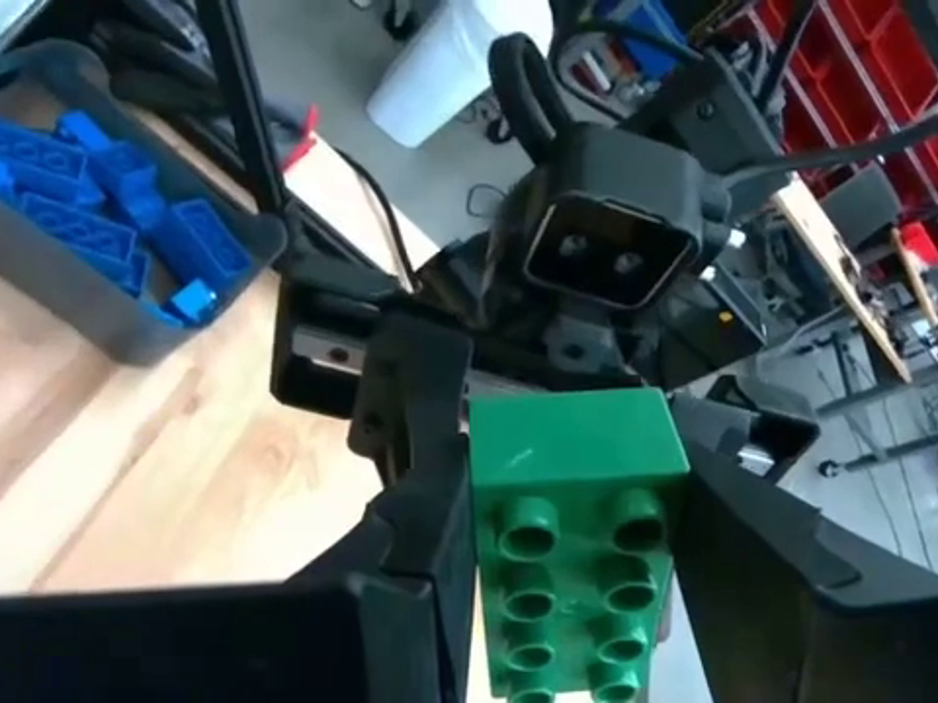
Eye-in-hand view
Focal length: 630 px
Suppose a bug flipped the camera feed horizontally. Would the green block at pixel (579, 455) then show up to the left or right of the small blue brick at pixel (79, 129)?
Left

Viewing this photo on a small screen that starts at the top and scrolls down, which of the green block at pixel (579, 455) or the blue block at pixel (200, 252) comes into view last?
The green block

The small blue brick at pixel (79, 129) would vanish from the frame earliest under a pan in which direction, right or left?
Right

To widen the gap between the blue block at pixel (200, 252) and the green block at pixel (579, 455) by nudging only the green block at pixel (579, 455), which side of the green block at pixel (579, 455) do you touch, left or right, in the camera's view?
Left

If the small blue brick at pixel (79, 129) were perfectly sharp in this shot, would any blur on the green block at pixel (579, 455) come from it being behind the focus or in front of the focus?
In front of the focus

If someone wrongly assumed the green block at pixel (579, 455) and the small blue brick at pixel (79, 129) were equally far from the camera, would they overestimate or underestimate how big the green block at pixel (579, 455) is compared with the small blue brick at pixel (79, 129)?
Overestimate

